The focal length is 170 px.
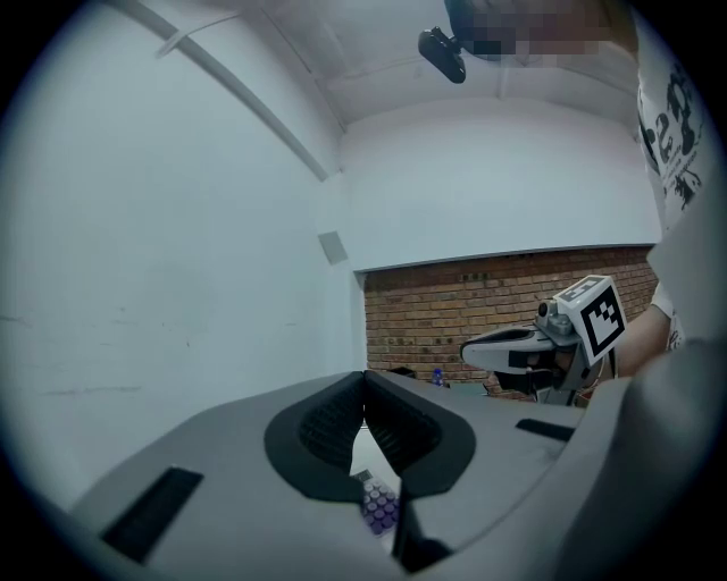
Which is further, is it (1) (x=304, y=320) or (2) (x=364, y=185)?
(2) (x=364, y=185)

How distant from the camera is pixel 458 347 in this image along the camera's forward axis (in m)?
1.14

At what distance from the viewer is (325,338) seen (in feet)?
3.84

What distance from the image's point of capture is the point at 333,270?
1.32m

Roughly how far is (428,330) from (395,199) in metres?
1.07

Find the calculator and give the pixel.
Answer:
[381,507]

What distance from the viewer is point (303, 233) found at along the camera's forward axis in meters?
1.05

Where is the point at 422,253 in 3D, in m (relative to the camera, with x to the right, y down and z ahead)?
(0.403, -0.251, 1.173)

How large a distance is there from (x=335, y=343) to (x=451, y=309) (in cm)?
90.0

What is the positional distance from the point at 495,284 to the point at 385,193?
113.6 centimetres

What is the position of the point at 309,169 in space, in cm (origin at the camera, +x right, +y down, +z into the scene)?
(-43.1, -92.5, 113.8)

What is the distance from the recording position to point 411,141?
1.31 m

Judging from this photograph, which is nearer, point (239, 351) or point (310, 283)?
point (239, 351)

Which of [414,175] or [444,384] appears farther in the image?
[414,175]

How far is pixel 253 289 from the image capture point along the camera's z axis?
69.6 cm

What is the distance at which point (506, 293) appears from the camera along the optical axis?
1.07m

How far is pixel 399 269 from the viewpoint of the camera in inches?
54.28

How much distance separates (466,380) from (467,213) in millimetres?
1240
